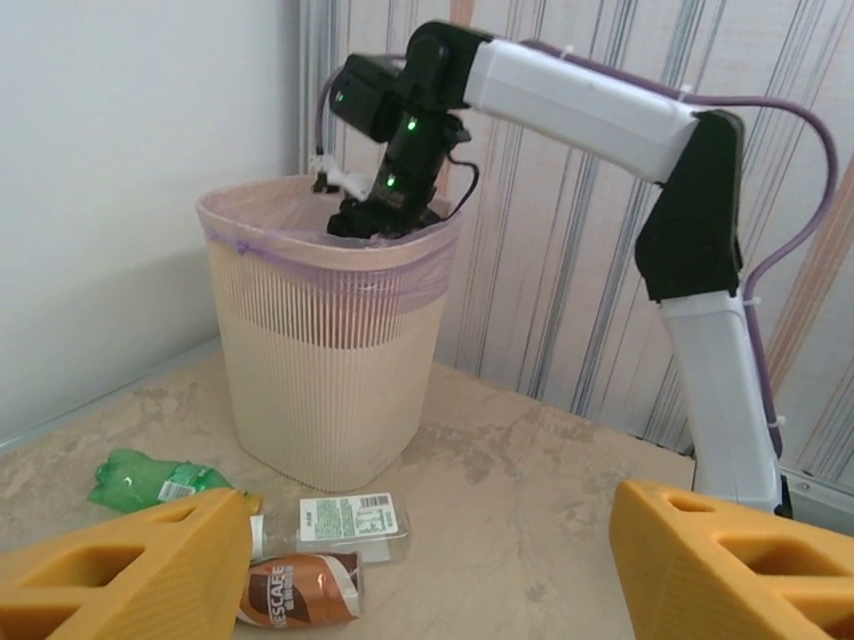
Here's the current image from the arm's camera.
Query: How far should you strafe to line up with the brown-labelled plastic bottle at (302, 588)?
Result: 10.0 centimeters left
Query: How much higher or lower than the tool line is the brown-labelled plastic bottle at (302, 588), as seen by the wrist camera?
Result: 31.5 centimeters down
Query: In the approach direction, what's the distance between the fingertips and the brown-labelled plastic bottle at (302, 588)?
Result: 21.3 centimeters
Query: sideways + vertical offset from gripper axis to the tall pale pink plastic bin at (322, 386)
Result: 10.1 centimeters left; 21.4 centimeters down
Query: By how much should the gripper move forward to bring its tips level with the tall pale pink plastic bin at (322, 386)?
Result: 36.0 centimeters
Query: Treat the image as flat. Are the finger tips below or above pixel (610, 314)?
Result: below
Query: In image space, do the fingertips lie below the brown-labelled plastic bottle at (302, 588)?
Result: no
